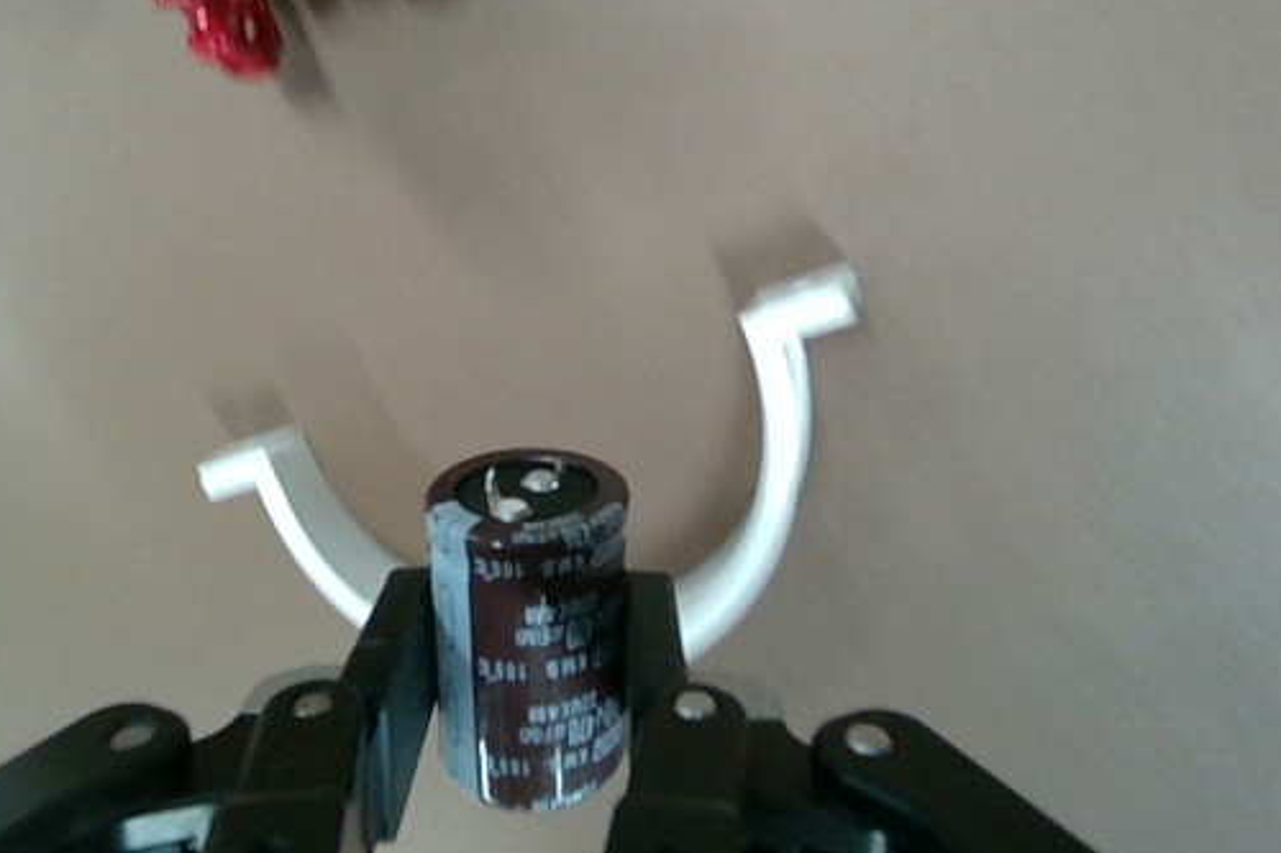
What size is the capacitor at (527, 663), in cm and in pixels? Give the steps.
Actual size ≈ 5.2 cm
Edge pixels: (527, 449), (527, 808)
Size in pixels = 808 − 449 = 359 px
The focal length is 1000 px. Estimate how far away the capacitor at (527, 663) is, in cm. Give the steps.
Depth = focal length × actual size / size in pixels = 1000 × 5.2 / 359 = 14.5 cm
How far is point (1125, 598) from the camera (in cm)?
25.2
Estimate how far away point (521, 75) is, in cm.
26.3
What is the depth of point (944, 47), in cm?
23.3
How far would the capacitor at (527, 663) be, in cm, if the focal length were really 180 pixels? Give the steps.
Depth = focal length × actual size / size in pixels = 180 × 5.2 / 359 = 2.6 cm
